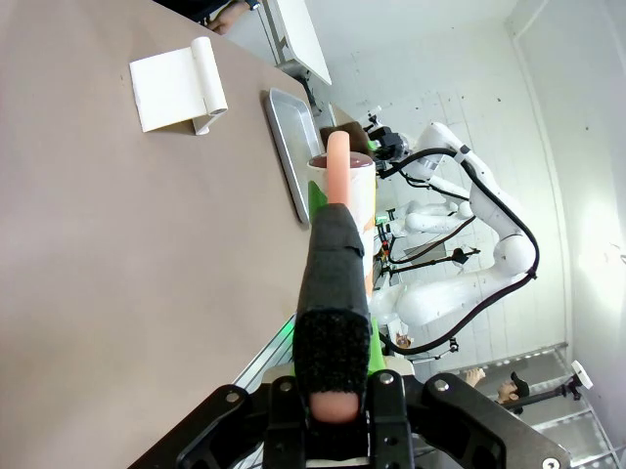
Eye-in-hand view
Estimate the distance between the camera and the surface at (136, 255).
0.351 m
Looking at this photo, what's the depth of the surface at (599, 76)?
1.763 m
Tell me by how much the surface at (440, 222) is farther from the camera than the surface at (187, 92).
1.758 m
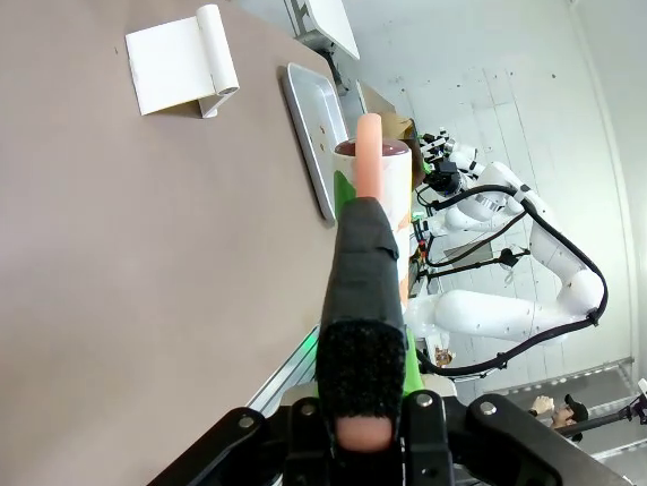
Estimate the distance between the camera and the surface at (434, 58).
3.628 m
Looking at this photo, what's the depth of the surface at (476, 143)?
3.711 m
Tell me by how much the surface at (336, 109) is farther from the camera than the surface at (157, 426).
0.734 m
